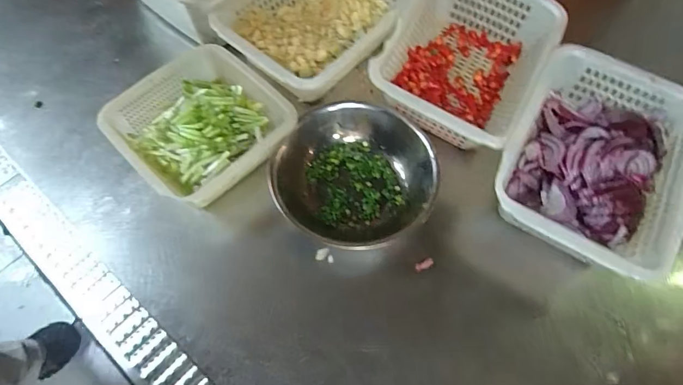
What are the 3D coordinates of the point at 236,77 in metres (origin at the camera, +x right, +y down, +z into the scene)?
(-0.132, -0.144, 0.513)

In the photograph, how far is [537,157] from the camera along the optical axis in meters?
0.478

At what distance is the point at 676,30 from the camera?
84.5 centimetres

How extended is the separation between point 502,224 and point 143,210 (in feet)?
1.435

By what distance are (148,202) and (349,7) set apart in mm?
405

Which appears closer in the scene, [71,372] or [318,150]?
[318,150]

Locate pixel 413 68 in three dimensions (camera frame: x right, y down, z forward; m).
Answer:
(0.095, -0.164, 0.543)

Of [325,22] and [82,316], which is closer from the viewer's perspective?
[325,22]

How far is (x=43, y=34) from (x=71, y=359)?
36.02 inches

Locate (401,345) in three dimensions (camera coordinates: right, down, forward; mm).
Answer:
(61, 156, 416)

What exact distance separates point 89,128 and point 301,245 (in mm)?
324

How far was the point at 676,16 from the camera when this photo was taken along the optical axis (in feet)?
2.726

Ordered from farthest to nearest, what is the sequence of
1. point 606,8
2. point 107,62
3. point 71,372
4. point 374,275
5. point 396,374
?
point 71,372 > point 606,8 > point 107,62 > point 374,275 > point 396,374

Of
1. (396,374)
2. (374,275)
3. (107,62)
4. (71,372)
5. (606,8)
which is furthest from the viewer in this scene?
(71,372)

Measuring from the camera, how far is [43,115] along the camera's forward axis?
21.34 inches

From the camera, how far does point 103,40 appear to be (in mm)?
607

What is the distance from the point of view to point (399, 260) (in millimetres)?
459

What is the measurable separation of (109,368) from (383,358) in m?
1.044

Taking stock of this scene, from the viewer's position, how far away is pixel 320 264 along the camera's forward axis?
0.462 metres

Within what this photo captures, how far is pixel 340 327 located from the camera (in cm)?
42.9

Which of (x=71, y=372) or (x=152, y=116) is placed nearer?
(x=152, y=116)

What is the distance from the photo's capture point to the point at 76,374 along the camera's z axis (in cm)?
111.1

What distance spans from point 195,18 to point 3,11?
34.4 centimetres
